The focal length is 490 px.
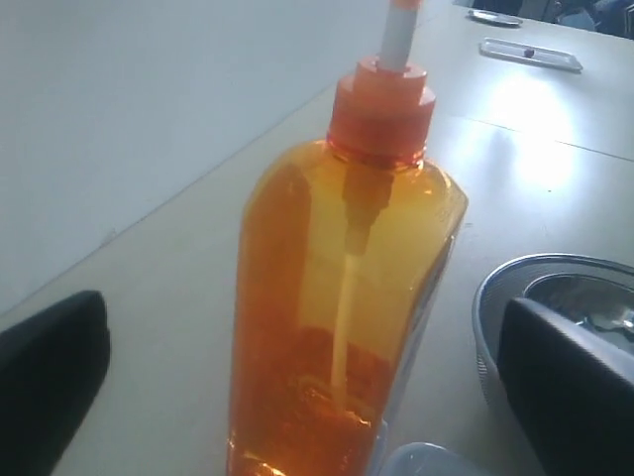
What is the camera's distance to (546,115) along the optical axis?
91.9 centimetres

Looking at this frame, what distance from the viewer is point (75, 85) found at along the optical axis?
1.179 ft

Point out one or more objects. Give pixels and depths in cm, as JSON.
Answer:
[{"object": "bottle", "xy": [337, 297], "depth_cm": 17.7}]

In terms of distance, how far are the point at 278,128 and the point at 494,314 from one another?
449 millimetres

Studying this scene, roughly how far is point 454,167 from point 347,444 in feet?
1.734

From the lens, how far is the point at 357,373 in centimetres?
19.7

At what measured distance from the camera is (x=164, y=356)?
1.157 ft

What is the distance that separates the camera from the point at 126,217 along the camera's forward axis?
46.0cm

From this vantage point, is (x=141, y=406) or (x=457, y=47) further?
(x=457, y=47)

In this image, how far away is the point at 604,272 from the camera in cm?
38.1

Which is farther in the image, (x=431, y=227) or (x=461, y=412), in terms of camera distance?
(x=461, y=412)

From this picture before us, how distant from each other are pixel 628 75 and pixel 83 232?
1345 mm

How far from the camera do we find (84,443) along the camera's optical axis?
0.966 feet

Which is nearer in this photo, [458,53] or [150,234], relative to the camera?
[150,234]

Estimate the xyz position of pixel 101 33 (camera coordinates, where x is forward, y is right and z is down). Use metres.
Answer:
(0.366, -0.159, -0.136)

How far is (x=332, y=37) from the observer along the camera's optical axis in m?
0.806

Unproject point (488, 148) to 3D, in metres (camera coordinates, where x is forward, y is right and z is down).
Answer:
(0.757, 0.268, -0.105)

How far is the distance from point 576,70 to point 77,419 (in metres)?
1.392
